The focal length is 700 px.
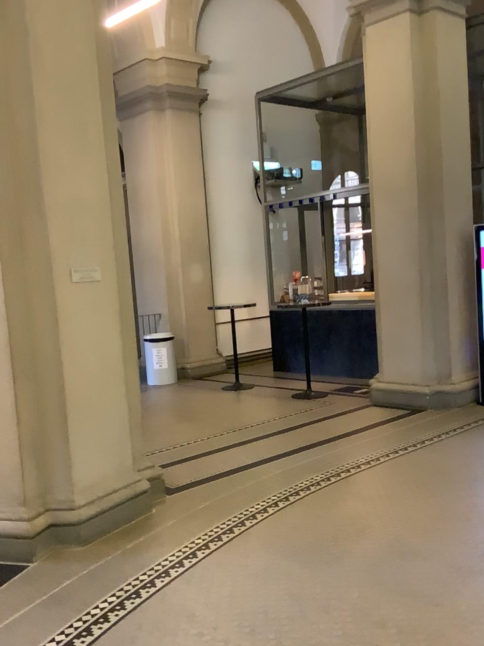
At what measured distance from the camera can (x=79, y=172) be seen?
4222mm

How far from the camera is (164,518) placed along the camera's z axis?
4371 millimetres

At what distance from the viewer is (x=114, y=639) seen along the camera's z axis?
9.68 ft

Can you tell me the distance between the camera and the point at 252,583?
3389 mm

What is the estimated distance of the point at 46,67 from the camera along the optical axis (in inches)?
159

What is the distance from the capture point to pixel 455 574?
3350 mm

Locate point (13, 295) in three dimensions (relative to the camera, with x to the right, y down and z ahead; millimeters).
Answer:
(-1289, -151, 3916)

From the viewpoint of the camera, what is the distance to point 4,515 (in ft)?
13.1

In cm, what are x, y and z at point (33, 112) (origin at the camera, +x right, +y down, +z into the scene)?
(-119, -120, 396)

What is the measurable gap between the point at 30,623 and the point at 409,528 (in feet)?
6.85

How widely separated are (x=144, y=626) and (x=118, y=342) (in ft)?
6.28

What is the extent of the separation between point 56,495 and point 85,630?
120 cm

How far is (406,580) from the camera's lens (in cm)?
332

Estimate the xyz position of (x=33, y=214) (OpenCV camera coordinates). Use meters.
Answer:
(-1.19, -0.62, 3.96)

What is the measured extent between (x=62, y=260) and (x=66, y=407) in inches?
34.3

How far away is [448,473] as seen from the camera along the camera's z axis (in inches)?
191
